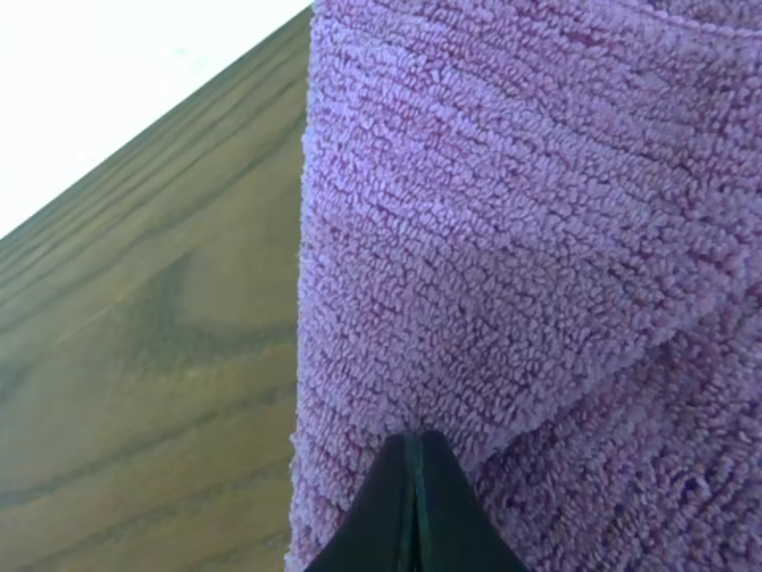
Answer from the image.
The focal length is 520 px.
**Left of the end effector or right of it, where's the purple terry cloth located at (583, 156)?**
The purple terry cloth located at (583, 156)? right.

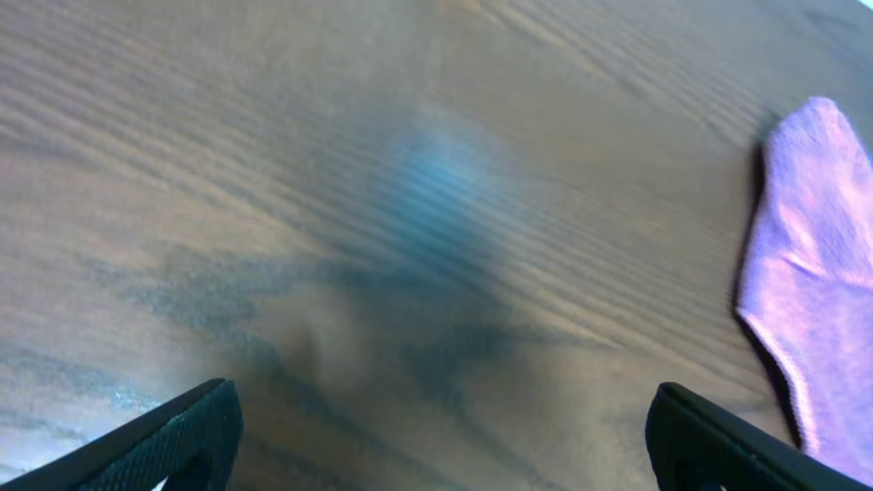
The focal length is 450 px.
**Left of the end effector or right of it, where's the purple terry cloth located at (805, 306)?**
The purple terry cloth located at (805, 306)? right.

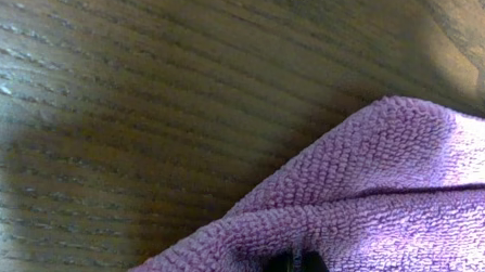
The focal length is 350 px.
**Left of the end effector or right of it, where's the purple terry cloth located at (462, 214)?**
The purple terry cloth located at (462, 214)? right.

